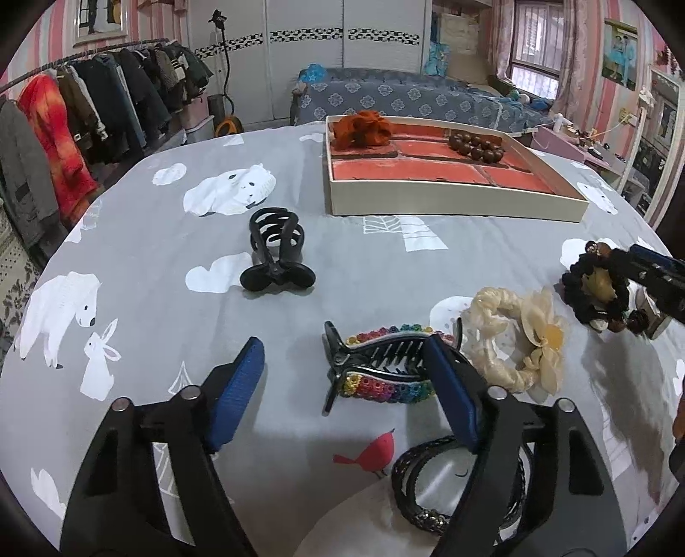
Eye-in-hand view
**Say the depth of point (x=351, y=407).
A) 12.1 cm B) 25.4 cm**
A)

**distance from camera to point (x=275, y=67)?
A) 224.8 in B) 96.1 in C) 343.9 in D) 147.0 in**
B)

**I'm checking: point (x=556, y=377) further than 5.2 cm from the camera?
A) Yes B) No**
A)

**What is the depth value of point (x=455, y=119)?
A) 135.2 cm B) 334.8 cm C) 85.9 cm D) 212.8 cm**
A)

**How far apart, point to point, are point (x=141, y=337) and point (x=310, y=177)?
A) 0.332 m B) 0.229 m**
B)

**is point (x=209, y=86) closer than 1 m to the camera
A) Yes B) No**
B)

